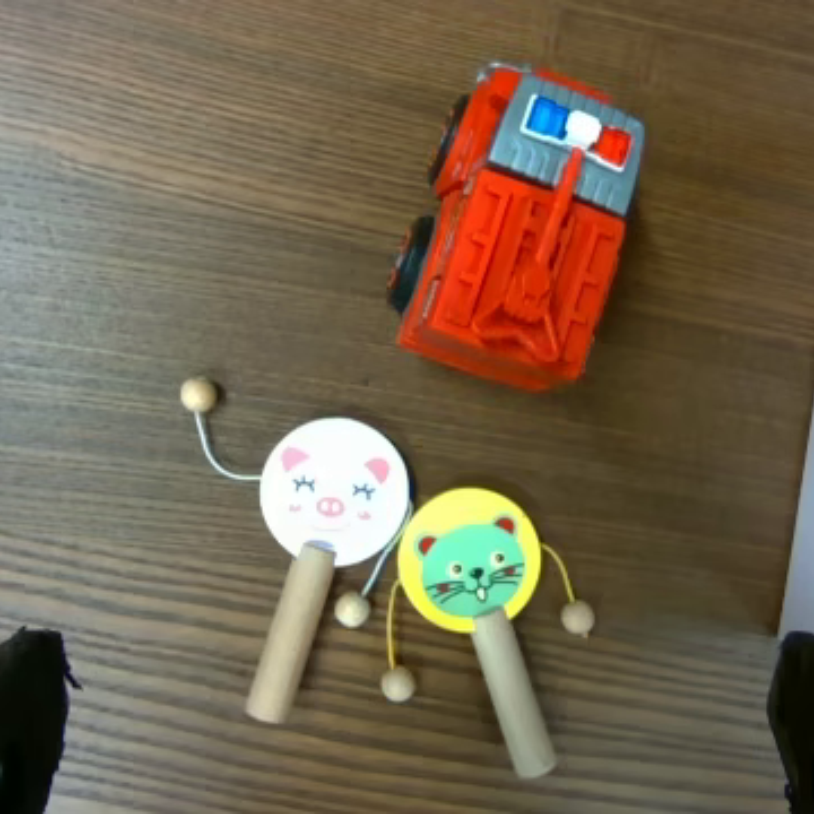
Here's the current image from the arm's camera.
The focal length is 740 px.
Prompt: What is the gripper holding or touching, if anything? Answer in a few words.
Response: Nothing, it is empty

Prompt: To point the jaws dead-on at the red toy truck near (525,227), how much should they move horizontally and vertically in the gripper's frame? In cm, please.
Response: right 2.8, then up 3.0

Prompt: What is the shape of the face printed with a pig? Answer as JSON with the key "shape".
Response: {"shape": "round"}

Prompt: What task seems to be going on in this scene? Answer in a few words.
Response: Picking up or sorting toys

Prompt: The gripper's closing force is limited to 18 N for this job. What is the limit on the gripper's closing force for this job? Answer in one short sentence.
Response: The closing force is limited to 18 N.

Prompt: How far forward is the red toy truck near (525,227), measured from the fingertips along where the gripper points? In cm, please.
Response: 12.5

